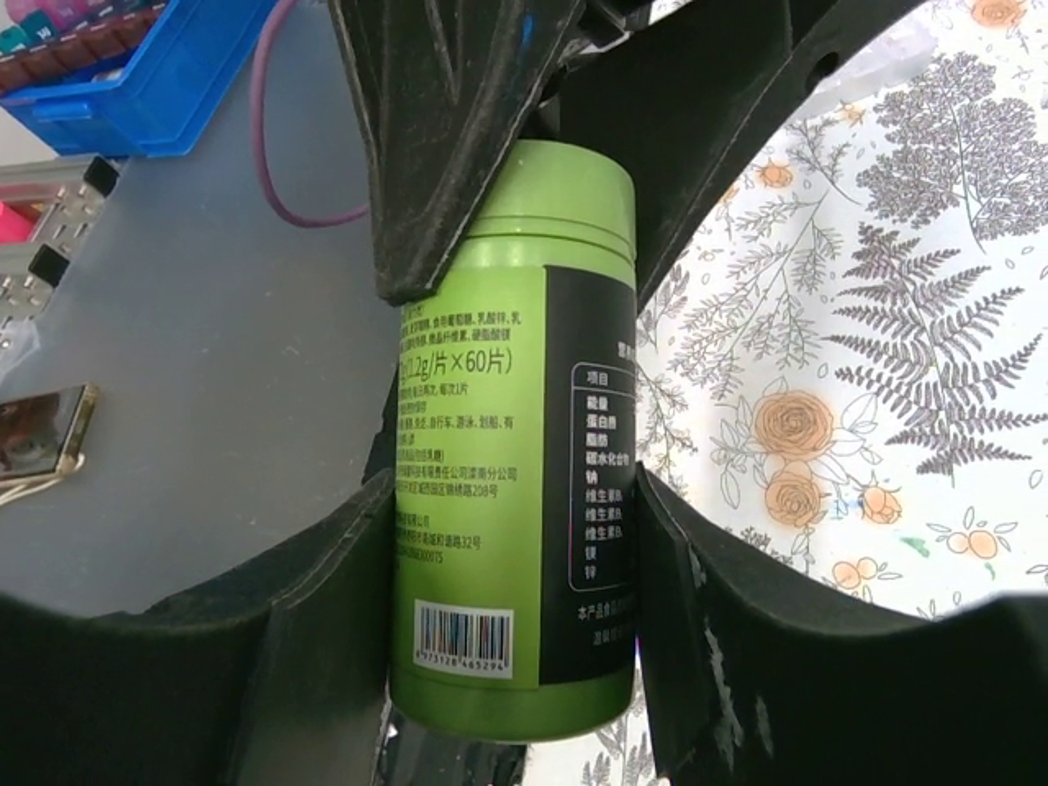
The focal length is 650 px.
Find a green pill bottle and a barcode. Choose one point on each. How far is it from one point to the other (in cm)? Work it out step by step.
Green pill bottle: pixel (514, 588), depth ≈ 10.8 cm
Barcode: pixel (460, 639), depth ≈ 10.8 cm
Gap across the image ≈ 1.3 cm
Depth gap = 10.8 - 10.8 = 0.0 cm
Total distance = sqrt(gap across the image^2 + depth gap^2) = sqrt(1.3^2 + 0.0^2) = 1.3 cm
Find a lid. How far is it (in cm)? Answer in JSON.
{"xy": [569, 187], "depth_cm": 11.6}
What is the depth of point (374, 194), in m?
0.124
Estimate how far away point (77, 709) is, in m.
0.044
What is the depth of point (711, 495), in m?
0.335
